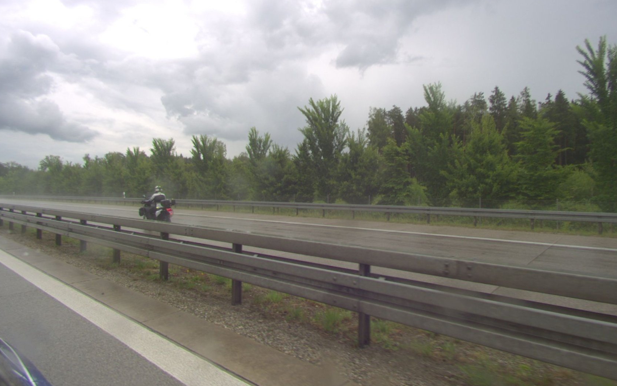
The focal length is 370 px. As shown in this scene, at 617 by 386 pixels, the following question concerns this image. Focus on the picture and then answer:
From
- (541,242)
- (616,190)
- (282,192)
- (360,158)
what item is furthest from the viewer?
(282,192)

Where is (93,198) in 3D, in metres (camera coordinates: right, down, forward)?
(-29.43, 0.68, 50.87)

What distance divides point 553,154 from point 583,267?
53.7 ft

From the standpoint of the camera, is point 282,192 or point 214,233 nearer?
point 214,233

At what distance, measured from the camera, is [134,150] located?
43.6 metres

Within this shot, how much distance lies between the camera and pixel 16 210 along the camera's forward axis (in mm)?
13371

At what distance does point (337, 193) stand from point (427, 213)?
28.6 feet

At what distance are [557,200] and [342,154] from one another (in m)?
11.4

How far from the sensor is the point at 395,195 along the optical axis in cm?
2092

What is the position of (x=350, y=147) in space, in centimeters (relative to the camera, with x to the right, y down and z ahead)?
(254, -265, 2214)

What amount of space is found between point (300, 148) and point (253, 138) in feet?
15.5

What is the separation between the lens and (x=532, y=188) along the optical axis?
640 inches

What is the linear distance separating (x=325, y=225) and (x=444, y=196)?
721 cm

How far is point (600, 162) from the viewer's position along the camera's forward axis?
14478 mm

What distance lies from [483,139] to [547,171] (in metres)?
3.06

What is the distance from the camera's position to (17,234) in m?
12.7

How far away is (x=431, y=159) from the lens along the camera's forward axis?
64.4 feet

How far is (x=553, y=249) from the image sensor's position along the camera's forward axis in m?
9.08

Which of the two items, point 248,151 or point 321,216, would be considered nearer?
point 321,216

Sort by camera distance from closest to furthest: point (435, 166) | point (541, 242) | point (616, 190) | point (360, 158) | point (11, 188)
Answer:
1. point (541, 242)
2. point (616, 190)
3. point (435, 166)
4. point (360, 158)
5. point (11, 188)

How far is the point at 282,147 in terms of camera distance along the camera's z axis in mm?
26696

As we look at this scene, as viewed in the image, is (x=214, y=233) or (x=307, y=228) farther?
(x=307, y=228)

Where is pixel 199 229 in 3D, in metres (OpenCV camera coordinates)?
(-3.55, 1.16, 12.12)
